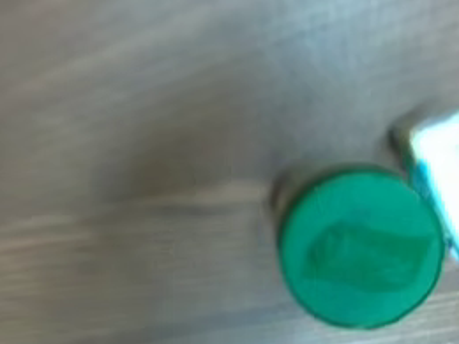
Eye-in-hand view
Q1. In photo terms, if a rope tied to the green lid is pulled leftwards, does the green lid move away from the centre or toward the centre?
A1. toward the centre

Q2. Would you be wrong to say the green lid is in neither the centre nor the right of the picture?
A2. yes

